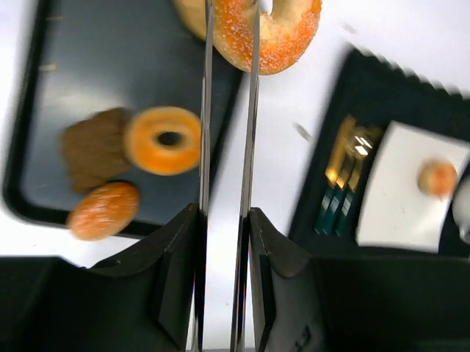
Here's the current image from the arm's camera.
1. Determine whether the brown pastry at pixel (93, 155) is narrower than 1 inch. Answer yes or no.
no
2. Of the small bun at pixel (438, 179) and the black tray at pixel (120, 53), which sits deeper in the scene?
small bun
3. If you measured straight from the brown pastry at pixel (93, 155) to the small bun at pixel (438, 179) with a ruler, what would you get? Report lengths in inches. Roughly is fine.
21
